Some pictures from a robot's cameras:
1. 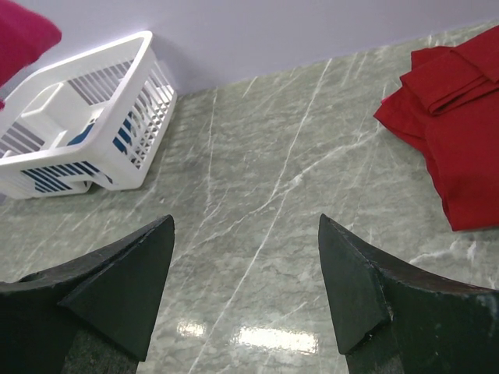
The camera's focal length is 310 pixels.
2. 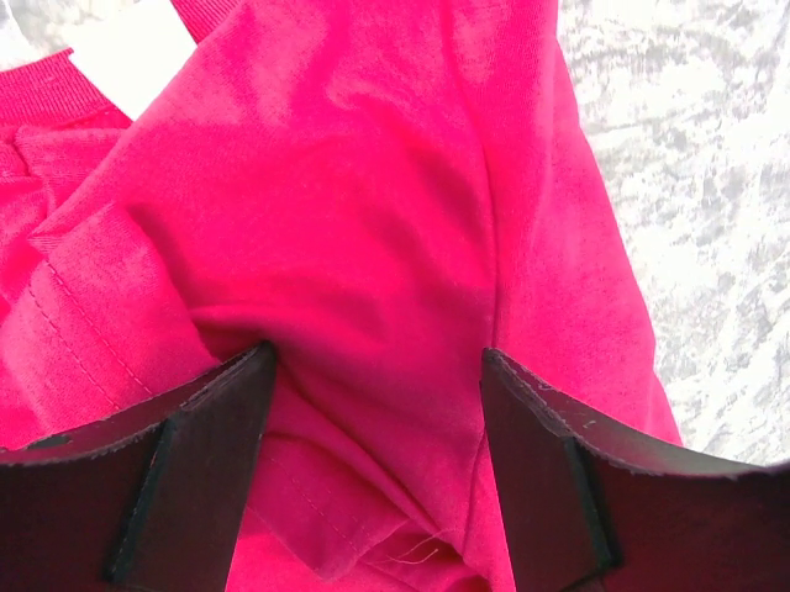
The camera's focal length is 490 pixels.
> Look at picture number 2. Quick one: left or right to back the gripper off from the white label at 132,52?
Right.
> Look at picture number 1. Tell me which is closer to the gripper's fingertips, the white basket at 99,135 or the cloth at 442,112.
The cloth.
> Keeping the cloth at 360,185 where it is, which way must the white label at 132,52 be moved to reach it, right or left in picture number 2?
Right.
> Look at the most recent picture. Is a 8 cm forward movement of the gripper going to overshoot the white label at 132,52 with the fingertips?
Yes.
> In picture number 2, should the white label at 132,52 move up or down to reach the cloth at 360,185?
Down.
